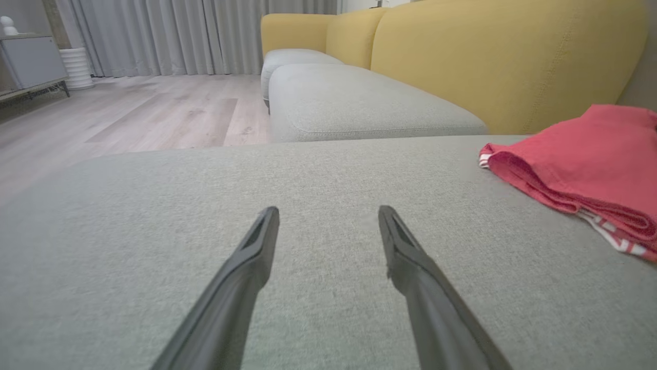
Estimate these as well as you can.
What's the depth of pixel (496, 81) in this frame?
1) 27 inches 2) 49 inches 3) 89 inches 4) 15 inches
1
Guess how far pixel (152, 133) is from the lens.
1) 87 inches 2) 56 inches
2
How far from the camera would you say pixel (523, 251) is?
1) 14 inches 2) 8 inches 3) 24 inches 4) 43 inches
2
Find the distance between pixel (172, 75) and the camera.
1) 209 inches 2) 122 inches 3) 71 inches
2
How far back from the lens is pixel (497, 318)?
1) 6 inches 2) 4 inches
1
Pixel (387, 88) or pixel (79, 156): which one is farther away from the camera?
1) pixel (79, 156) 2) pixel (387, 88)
1
